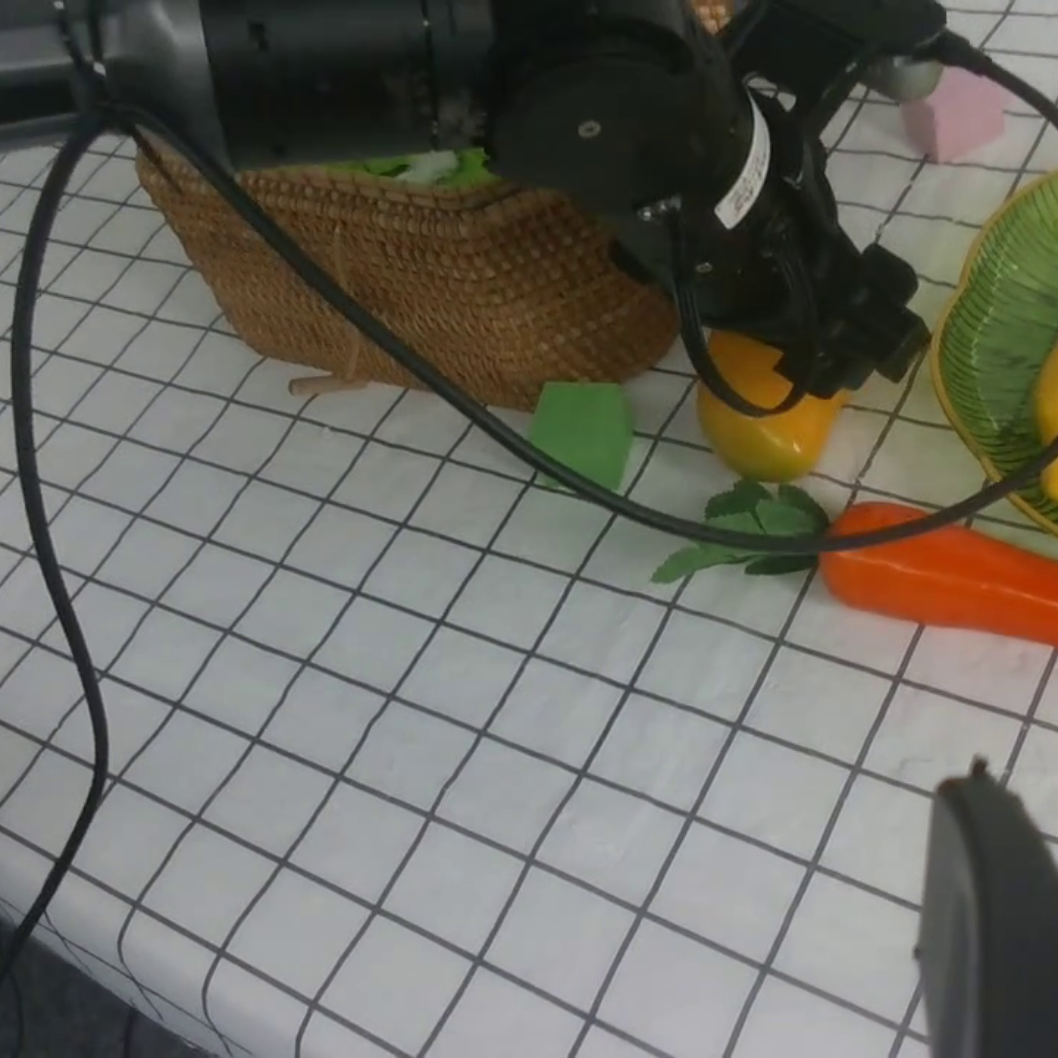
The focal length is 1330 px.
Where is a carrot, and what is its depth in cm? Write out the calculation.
Pixel: (1005, 595)
Edges: (1024, 640), (1038, 554)
Size in pixels = sqrt((1038 - 1024)^2 + (640 - 554)^2) = 87 px
Actual size ≈ 3.2 cm
Distance = focal length * actual size / size in pixels = 1330 * 3.2 / 87 = 48.9 cm
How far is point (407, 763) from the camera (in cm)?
54.1
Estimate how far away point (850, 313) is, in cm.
44.4
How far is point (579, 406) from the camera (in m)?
0.587
